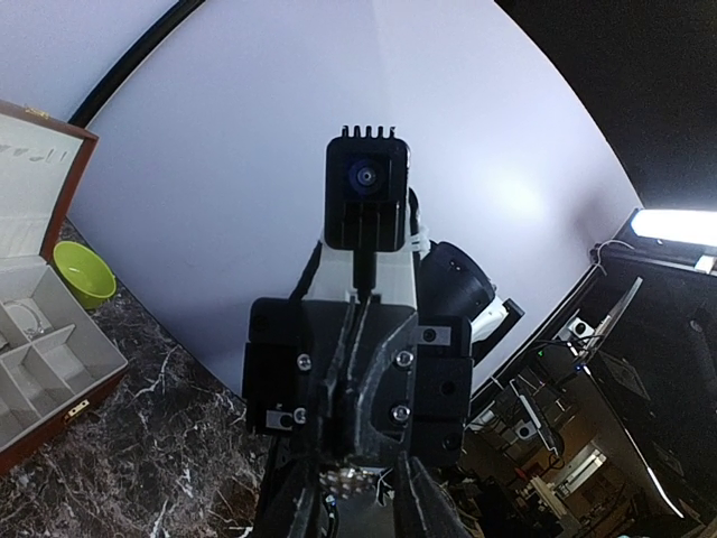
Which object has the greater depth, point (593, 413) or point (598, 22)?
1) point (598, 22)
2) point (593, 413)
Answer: 2
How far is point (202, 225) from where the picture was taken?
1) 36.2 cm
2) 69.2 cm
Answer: 2
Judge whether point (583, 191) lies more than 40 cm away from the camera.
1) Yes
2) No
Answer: 1
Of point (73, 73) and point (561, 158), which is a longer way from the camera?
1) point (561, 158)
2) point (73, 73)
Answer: 1
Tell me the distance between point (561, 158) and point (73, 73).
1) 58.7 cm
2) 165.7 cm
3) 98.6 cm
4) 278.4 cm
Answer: 3
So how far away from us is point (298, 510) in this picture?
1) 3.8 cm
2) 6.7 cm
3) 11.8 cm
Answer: 2
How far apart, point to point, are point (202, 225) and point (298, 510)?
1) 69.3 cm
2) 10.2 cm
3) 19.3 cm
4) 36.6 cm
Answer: 1
